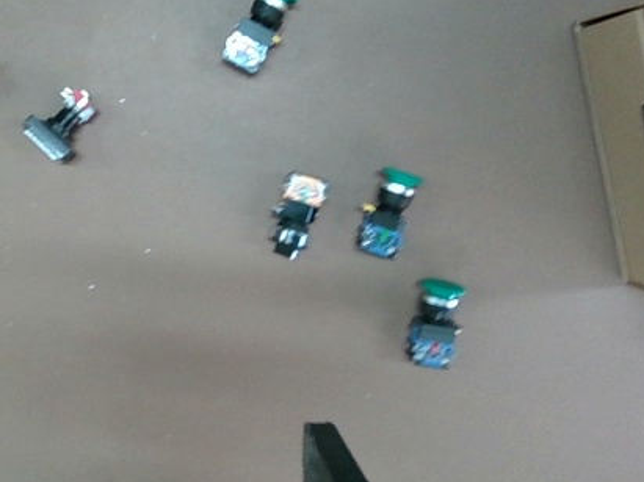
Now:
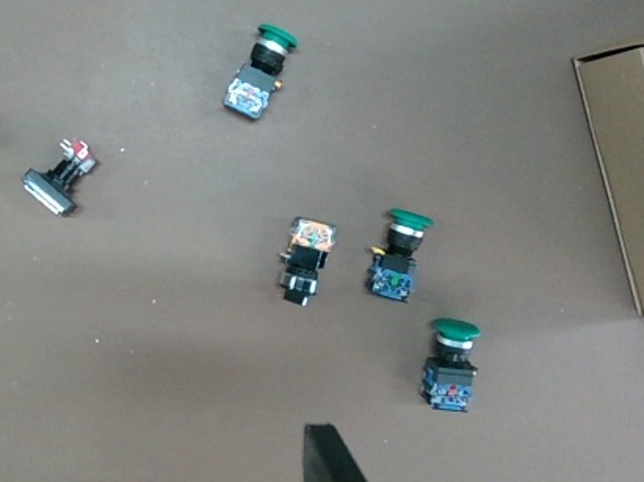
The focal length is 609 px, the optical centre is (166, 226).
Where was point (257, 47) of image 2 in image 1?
[258, 2]
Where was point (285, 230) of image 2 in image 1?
[278, 185]
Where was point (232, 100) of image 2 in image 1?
[230, 54]
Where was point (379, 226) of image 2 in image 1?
[371, 184]
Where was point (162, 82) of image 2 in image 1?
[163, 34]
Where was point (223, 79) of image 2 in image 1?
[223, 32]
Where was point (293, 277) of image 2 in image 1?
[284, 231]
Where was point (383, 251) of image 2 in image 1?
[373, 208]
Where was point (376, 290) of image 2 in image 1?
[365, 246]
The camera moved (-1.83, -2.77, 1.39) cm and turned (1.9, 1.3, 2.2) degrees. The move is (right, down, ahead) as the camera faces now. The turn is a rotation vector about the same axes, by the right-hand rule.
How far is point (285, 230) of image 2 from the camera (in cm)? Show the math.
Same point in image 1: (278, 185)
Lens distortion: small
Corrected for the turn = (278, 185) rotated by (-1.9, -1.3, -2.2) degrees = (262, 201)
Disparity in y = 201 − 230 = -29 px
Pixels from centre = 201 − 226 = -25 px
Depth = (focal length × move down − pixels from centre × move ahead) ÷ disparity = (609 × (-2.77) − (-25) × 1.39) ÷ (-29) = (-1686.93 − (-34.75)) ÷ (-29) = -1652.18 ÷ (-29) = 57.0 cm
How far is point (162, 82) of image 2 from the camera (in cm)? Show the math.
Same point in image 1: (163, 34)
Lens distortion: small
Corrected for the turn = (163, 34) rotated by (-1.9, -1.3, -2.2) degrees = (142, 56)
Disparity in y = 56 − 82 = -26 px
Pixels from centre = 56 − 226 = -170 px
Depth = (focal length × move down − pixels from centre × move ahead) ÷ disparity = (609 × (-2.77) − (-170) × 1.39) ÷ (-26) = (-1686.93 − (-236.3)) ÷ (-26) = -1450.63 ÷ (-26) = 55.8 cm
